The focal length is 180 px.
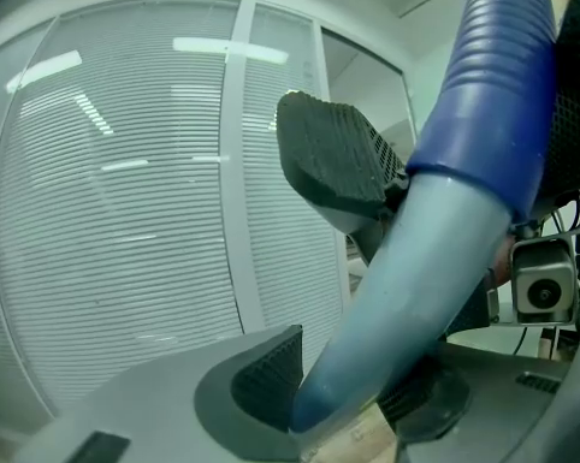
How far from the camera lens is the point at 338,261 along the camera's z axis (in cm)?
91.1

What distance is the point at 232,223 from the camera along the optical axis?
732mm

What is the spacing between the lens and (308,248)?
0.855 meters

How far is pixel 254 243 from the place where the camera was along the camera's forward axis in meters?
0.766

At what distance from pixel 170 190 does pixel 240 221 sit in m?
0.297

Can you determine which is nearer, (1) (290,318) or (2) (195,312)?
(2) (195,312)

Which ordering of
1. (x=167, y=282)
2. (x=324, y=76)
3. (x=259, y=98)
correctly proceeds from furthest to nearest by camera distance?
1. (x=324, y=76)
2. (x=259, y=98)
3. (x=167, y=282)

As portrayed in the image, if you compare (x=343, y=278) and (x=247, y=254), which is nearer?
(x=247, y=254)

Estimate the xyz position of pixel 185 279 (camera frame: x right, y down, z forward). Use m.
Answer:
(-0.405, 0.180, 0.667)

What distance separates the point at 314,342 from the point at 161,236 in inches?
33.12

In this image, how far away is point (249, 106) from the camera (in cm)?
75.5

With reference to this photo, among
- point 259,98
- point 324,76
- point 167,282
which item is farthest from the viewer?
point 324,76

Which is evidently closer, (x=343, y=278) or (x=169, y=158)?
(x=169, y=158)

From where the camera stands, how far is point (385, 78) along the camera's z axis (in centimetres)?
141.4

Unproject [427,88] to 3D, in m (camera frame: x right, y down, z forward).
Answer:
(1.131, -1.297, 1.064)

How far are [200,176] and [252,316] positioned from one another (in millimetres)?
610

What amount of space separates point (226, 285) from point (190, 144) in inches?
22.85

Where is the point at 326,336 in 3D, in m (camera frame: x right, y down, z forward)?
(0.179, 0.562, 0.874)

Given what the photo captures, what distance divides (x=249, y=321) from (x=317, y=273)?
0.379m

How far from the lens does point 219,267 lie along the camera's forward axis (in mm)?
714

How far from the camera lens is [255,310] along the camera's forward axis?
2.464ft

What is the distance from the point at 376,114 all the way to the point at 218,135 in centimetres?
217.5

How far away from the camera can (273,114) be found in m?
0.795
